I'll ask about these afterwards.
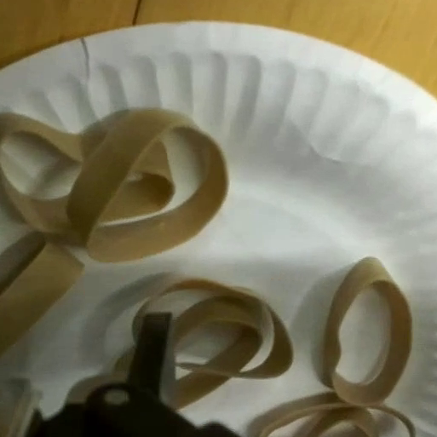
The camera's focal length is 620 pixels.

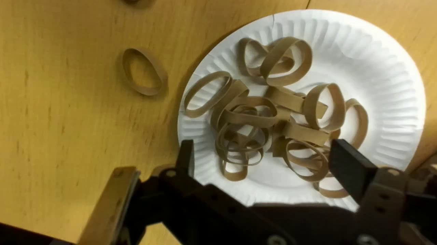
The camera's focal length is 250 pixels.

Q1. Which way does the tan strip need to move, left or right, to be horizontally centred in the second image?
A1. Right.

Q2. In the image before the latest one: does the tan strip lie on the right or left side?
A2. Right.

